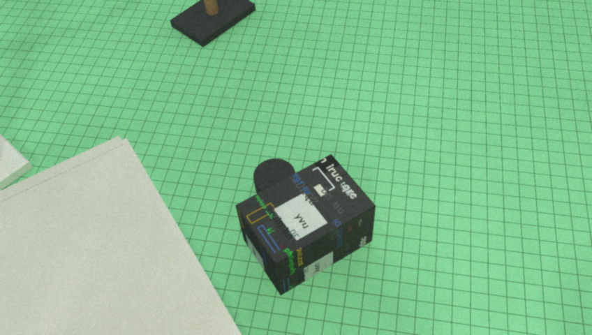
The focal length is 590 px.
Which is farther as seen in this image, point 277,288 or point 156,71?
point 156,71

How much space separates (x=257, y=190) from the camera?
63.8 centimetres

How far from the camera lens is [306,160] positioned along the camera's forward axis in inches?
26.57

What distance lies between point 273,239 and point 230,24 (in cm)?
38.4

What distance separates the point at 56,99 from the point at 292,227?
15.46 inches

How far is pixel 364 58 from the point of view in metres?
0.769

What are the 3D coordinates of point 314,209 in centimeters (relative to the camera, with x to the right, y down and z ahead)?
(1.7, 3.9, 55.5)

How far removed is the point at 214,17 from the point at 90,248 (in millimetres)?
527

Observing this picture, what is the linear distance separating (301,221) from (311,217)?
0.011 metres

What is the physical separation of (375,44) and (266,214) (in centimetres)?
33.7

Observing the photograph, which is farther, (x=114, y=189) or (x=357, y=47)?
(x=357, y=47)

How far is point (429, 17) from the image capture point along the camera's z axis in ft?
2.663

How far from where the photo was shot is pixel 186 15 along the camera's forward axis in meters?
0.817

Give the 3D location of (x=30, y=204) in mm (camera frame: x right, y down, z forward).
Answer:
(-166, 23, 371)

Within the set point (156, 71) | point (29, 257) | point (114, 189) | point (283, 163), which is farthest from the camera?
point (156, 71)

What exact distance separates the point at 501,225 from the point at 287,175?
0.746 feet

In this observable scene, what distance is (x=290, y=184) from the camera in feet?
1.881

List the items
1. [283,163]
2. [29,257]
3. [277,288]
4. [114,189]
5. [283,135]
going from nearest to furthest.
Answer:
[29,257] < [114,189] < [277,288] < [283,163] < [283,135]

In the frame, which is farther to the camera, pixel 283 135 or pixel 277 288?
pixel 283 135

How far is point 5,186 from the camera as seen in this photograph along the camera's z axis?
672mm

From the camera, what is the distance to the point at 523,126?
2.259ft

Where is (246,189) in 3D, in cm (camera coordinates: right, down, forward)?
(-5.4, 2.4, 65.5)

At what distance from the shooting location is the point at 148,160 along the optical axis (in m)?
0.687
